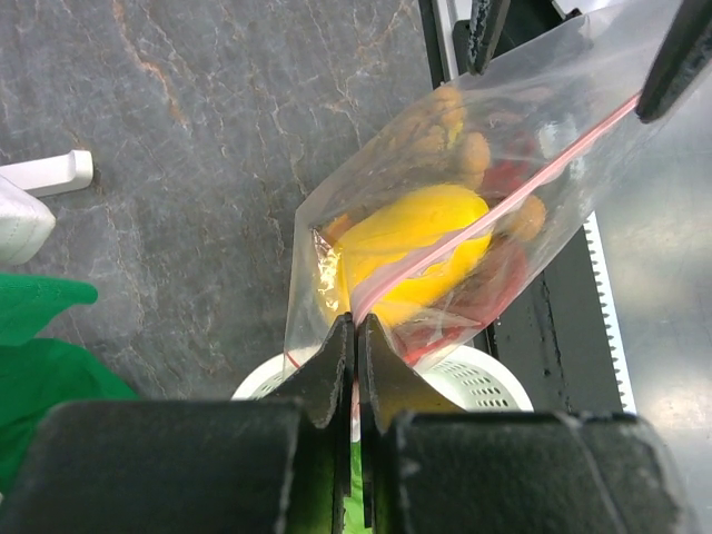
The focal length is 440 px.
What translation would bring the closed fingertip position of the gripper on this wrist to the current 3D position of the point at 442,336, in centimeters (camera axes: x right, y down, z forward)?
(3.6, 1.1, 4.1)

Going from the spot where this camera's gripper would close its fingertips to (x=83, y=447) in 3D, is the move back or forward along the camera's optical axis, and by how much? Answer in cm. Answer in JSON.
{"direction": "back", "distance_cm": 11.7}

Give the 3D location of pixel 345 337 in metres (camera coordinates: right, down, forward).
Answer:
(-0.005, 0.019, 0.118)

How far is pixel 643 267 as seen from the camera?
44.4 centimetres

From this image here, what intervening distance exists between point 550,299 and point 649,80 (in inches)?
13.99

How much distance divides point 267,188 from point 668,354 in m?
0.434

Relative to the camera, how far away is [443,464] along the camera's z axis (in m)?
0.032

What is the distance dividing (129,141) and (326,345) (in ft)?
1.409

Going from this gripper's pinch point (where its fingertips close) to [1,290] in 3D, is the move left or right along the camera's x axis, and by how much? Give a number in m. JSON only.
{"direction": "left", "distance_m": 0.123}

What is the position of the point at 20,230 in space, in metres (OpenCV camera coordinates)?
(-0.144, -0.016, 0.182)

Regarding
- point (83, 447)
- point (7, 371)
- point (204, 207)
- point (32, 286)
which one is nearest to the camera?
point (83, 447)

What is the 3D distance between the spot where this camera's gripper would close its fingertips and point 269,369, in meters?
0.198

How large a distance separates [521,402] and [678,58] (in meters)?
0.280

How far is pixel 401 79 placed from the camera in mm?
469

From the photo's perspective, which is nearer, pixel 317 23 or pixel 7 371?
pixel 7 371

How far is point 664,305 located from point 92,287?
0.493 meters

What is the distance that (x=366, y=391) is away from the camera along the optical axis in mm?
84

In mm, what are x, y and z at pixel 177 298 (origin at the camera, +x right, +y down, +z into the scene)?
(-178, 29, 419)

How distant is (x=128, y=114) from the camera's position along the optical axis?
0.448 metres

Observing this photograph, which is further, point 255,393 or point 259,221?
point 259,221

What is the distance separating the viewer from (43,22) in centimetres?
46.1

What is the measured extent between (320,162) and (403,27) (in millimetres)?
185

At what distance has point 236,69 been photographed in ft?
1.516

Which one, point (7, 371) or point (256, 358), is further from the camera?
point (256, 358)

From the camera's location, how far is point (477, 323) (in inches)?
7.54

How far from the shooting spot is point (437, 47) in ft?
1.571

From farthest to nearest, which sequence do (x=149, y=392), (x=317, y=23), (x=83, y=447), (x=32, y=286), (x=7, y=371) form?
1. (x=317, y=23)
2. (x=149, y=392)
3. (x=7, y=371)
4. (x=32, y=286)
5. (x=83, y=447)
